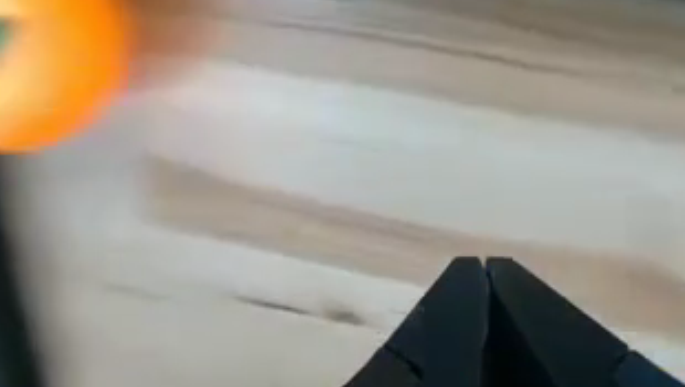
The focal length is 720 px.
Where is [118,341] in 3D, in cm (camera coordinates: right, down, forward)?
(-7.6, 5.1, 25.9)

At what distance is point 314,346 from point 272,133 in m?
0.073

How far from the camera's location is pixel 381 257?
200mm

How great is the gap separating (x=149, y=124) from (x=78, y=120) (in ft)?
0.115

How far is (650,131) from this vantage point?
15.5 centimetres

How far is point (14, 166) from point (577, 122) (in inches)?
6.73

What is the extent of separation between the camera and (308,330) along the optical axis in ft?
0.738

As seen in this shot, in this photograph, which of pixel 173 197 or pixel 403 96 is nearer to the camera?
pixel 403 96

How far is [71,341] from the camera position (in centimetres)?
26.8

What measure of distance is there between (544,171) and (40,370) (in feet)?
0.662

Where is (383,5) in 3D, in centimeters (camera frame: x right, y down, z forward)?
(1.0, -4.3, 16.4)

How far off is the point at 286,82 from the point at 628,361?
130 millimetres

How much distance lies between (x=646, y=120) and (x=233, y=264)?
127 mm

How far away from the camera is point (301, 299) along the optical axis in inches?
8.63

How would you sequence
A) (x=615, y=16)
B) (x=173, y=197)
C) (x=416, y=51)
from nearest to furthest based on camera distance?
(x=615, y=16) → (x=416, y=51) → (x=173, y=197)

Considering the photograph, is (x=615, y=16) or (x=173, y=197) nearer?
(x=615, y=16)

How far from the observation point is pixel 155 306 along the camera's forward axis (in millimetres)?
243

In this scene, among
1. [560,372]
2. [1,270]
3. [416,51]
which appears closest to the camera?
[560,372]

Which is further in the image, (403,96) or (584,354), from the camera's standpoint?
(403,96)

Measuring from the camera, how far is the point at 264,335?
9.16 inches

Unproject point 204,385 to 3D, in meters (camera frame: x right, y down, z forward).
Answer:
(-0.047, 0.066, 0.256)

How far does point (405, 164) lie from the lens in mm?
183

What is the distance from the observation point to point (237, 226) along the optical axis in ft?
0.701
